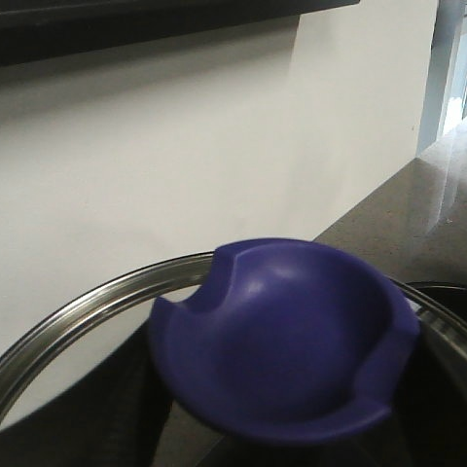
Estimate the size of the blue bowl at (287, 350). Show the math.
True span ≈ 5.6 cm
Opposite edges: (155, 302), (399, 376)
Apparent span = √((399 - 155)² + (376 - 302)²) = 255 px
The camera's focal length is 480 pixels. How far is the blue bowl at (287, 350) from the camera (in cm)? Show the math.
Depth = focal length × true span / apparent span = 480 × 5.6 / 255 = 10.5 cm
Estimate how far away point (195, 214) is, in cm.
42.6
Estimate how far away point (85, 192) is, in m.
0.323
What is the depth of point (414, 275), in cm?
58.0
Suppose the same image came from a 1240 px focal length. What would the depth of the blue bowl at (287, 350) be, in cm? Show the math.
Depth = focal length × true span / apparent span = 1240 × 5.6 / 255 = 27.2 cm
